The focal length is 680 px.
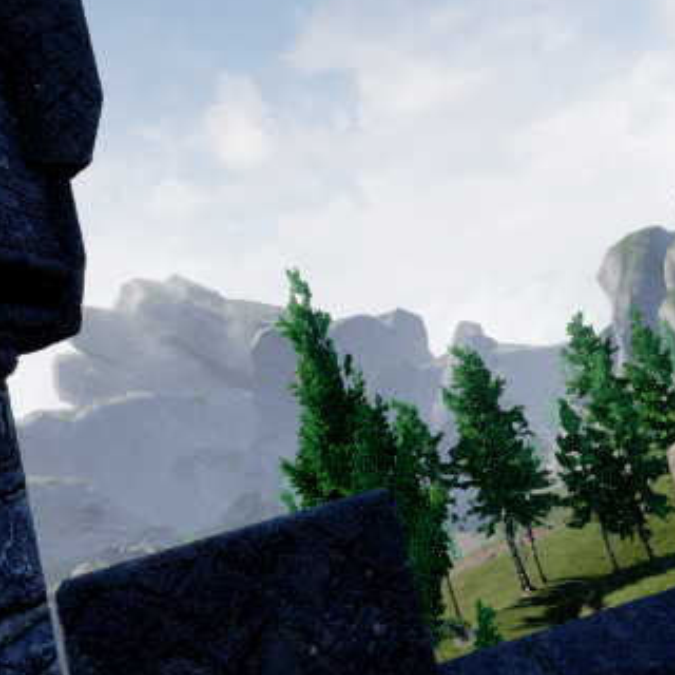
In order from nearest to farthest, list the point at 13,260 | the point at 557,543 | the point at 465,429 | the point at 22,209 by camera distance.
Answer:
1. the point at 13,260
2. the point at 22,209
3. the point at 465,429
4. the point at 557,543

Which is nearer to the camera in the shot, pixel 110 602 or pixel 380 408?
pixel 110 602

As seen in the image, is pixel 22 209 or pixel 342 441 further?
pixel 342 441

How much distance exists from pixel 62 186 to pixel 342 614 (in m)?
4.43

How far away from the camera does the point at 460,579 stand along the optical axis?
48021mm

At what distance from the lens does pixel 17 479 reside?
5396 mm

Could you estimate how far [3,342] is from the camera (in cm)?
483

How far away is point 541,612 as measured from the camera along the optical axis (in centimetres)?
3534

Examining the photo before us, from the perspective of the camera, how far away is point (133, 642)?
2878mm

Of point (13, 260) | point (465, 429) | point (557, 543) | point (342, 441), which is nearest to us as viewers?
point (13, 260)

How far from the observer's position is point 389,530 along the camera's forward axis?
285 cm

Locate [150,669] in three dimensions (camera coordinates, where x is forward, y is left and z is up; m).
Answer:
(2.88, 0.69, -1.23)

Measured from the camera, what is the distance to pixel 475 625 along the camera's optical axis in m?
36.6

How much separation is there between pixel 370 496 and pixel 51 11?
16.9 feet

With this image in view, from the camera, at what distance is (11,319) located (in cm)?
483

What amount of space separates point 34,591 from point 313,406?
4499 mm

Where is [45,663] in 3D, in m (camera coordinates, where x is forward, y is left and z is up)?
(5.31, 1.98, -2.19)

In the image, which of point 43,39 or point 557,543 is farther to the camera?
point 557,543

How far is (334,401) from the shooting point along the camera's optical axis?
9.52 meters

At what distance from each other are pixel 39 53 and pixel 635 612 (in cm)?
579

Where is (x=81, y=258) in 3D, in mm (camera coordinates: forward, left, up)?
(5810, 2104, 715)

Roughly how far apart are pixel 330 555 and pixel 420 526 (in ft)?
19.0

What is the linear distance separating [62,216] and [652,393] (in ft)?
130
